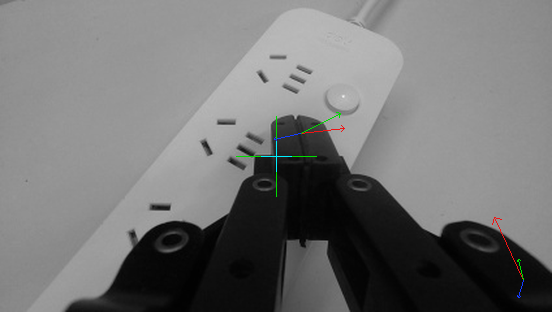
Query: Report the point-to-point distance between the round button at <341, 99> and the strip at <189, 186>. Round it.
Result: 8 cm
